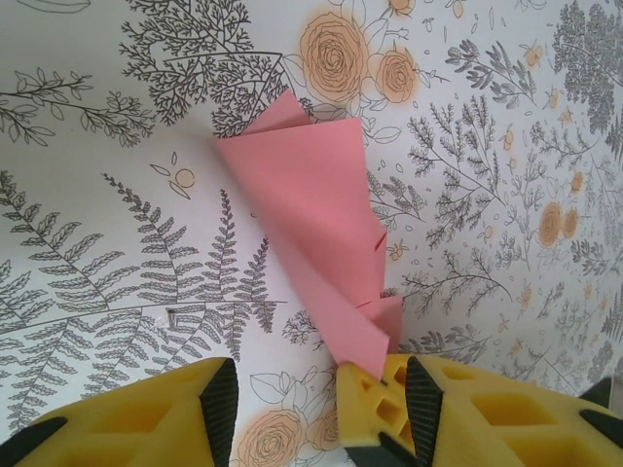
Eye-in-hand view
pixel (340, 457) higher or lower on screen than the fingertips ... Lower.
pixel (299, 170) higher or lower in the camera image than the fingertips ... Higher.
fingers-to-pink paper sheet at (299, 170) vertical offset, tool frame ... Up 0.023 metres.
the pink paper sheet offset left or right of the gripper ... Left 0.009 metres.
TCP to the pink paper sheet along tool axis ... 0.096 metres.
